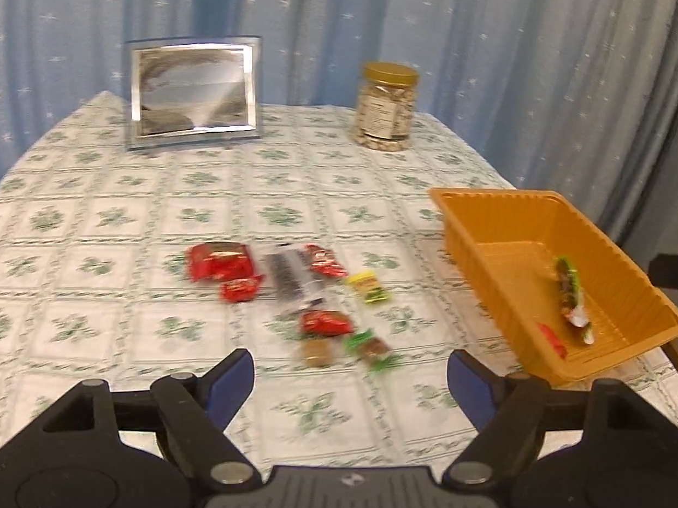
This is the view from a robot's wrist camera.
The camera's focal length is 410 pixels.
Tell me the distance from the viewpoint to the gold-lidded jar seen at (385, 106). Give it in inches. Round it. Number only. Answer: 25
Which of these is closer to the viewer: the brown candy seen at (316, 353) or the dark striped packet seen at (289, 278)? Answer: brown candy
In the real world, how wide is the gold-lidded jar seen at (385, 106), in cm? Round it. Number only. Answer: 10
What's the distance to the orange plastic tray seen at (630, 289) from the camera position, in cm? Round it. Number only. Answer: 39
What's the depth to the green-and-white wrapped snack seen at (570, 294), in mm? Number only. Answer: 400
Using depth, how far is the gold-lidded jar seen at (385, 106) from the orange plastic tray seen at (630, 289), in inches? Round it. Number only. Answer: 18
